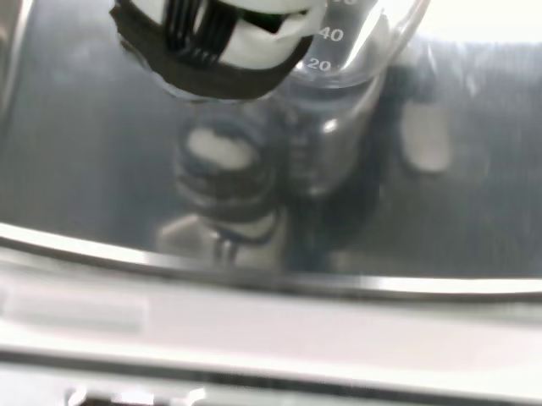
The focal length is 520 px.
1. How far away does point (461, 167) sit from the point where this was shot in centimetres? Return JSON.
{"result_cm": 15.1}
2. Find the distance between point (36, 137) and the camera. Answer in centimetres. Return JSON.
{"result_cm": 14.6}
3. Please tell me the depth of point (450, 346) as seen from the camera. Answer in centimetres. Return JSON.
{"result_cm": 15.1}
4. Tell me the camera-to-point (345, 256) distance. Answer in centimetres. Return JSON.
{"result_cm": 14.3}
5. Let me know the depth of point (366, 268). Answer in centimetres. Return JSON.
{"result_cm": 14.2}
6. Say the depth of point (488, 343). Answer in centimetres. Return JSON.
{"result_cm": 15.2}
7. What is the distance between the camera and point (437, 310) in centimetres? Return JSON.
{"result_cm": 15.0}
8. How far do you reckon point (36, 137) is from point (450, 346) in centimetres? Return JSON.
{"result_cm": 13.2}
